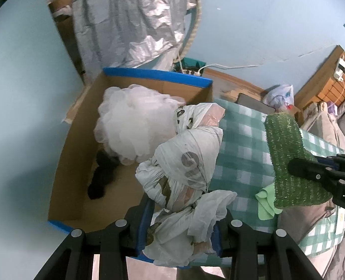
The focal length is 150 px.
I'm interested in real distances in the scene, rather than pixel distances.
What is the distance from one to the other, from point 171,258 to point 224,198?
0.171 ft

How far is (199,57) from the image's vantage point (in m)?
1.24

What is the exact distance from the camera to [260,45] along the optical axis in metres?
0.89

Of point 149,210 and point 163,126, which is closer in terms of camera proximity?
point 149,210

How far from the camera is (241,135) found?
1.119 feet

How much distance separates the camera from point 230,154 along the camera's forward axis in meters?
0.32

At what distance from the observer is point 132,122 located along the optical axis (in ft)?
0.69

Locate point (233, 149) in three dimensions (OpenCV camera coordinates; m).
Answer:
(0.136, 0.020, 0.326)

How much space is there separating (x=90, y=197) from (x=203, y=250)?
0.25 m

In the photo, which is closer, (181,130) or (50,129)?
(181,130)

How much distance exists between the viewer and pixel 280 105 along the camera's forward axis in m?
1.04

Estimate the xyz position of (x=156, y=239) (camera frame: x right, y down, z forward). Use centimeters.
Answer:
(-1.0, 6.0, 7.8)

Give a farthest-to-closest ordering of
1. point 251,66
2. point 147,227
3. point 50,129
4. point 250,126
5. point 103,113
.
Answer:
point 251,66
point 250,126
point 50,129
point 103,113
point 147,227

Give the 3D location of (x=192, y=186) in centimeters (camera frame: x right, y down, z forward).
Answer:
(1.2, 2.9, 9.0)

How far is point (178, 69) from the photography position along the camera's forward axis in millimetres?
1227

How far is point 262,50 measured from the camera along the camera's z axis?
3.029 ft

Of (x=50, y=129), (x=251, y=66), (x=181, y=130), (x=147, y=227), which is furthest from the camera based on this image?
(x=251, y=66)

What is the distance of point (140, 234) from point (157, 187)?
0.106ft

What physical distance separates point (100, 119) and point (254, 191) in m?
0.34

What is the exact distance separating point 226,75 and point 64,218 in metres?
1.52

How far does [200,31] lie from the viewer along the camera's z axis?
38.45 inches

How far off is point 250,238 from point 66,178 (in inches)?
10.54

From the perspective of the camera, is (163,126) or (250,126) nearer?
(163,126)
